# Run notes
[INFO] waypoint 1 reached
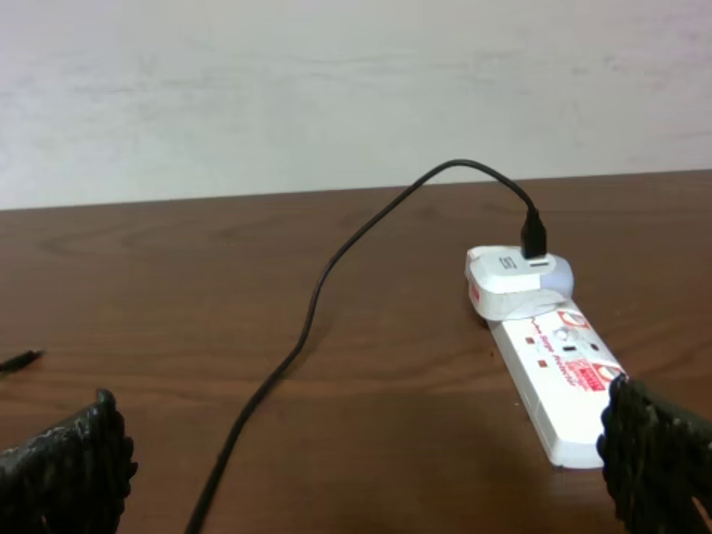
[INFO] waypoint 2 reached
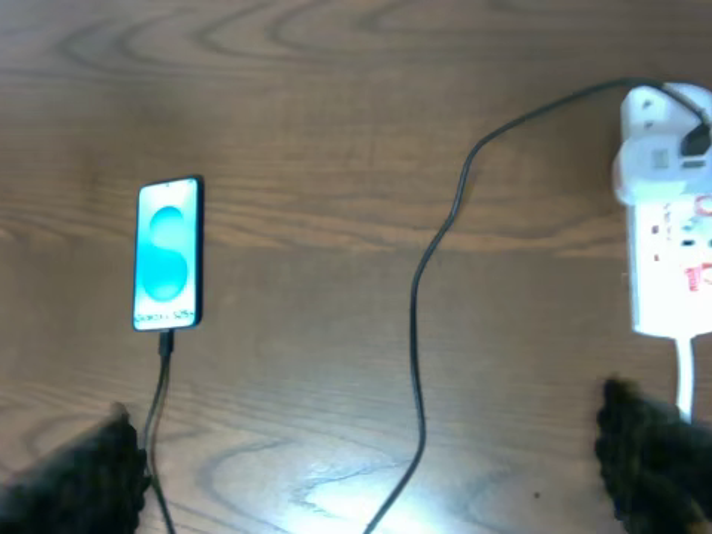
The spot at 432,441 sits 0.407 metres from the camera.
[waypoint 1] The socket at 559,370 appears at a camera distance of 0.297 metres.
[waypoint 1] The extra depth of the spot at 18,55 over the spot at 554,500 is 0.269 metres.
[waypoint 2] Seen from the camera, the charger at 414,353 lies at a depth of 0.424 metres.
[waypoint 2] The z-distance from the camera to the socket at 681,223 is 0.371 metres.
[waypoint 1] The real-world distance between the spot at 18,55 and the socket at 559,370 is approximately 0.620 metres.
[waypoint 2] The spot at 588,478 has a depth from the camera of 0.375 metres.
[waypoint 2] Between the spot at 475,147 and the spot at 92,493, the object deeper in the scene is the spot at 475,147.
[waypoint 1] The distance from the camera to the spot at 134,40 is 0.518 metres.
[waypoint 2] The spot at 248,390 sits 0.454 metres from the camera.
